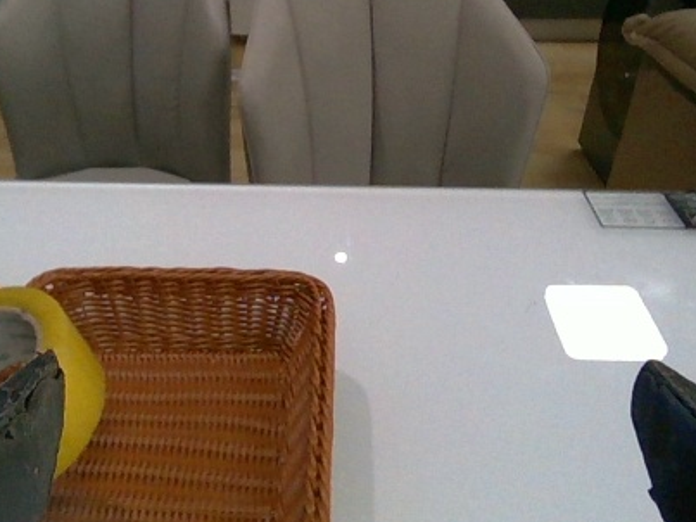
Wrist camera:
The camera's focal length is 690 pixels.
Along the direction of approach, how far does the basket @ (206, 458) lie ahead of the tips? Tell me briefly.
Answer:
The basket @ (206, 458) is 9.9 in ahead.
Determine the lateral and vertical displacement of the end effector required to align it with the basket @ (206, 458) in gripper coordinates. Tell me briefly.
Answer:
Move the gripper 2.7 in left and 12.0 in down.
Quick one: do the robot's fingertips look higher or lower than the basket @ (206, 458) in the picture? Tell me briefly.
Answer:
The robot's fingertips are higher in the picture.
